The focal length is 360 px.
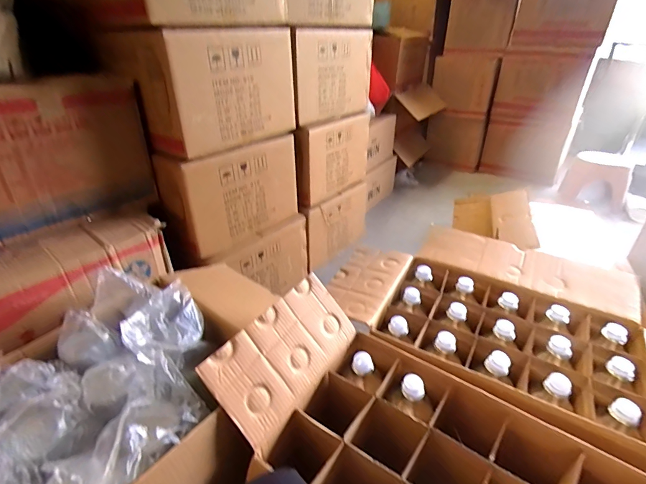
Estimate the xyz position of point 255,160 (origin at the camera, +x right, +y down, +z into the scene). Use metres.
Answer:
(-0.217, -0.261, 1.163)

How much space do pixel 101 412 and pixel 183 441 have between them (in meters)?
0.184

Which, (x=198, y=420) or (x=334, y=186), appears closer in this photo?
(x=198, y=420)

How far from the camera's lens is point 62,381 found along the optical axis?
0.667 metres

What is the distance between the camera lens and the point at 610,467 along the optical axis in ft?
2.047

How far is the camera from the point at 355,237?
1745 millimetres

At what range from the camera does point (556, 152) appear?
2368 mm

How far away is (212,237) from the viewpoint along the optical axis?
3.741 ft

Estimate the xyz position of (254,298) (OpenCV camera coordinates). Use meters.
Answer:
(-0.232, 0.190, 1.223)

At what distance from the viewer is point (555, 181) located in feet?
8.009

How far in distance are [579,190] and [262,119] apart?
2170 millimetres

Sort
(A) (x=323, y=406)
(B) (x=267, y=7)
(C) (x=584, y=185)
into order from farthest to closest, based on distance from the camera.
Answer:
(C) (x=584, y=185) > (B) (x=267, y=7) > (A) (x=323, y=406)

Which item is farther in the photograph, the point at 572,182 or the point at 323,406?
the point at 572,182

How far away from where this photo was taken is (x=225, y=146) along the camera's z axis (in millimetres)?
1057

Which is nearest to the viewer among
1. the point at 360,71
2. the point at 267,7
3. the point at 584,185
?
the point at 267,7

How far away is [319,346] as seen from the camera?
2.601 feet

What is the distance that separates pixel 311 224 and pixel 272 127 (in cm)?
45.2

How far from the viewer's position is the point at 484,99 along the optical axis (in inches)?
97.41

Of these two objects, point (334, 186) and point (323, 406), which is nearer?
point (323, 406)

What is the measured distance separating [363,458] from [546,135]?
2.454 meters

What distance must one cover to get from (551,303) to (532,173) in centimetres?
181.1

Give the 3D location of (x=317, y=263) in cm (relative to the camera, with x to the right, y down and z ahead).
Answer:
(-2.3, 9.4, 157.7)

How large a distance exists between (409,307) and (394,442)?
0.339 meters
